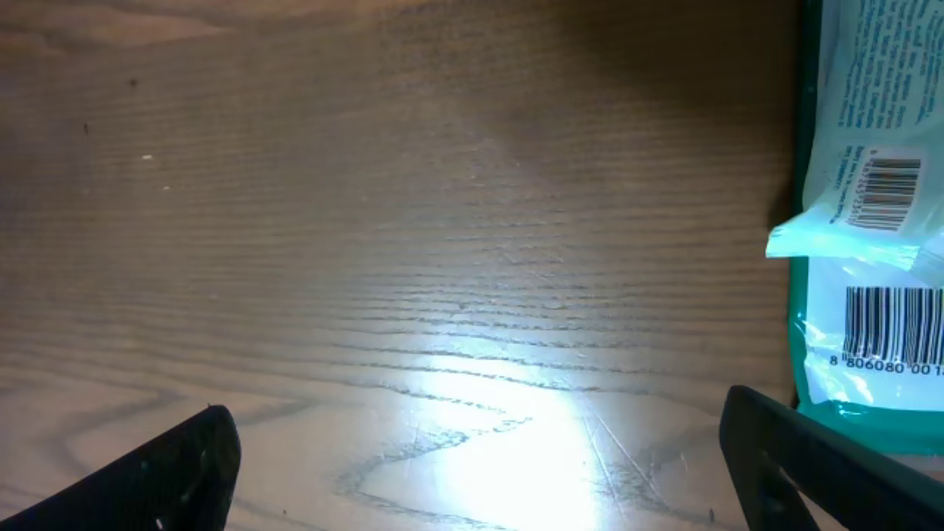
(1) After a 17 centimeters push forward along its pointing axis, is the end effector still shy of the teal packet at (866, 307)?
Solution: no
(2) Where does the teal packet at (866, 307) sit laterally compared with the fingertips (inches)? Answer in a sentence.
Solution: The off-center distance of the teal packet at (866, 307) from the gripper centerline is 5.6 inches to the right.
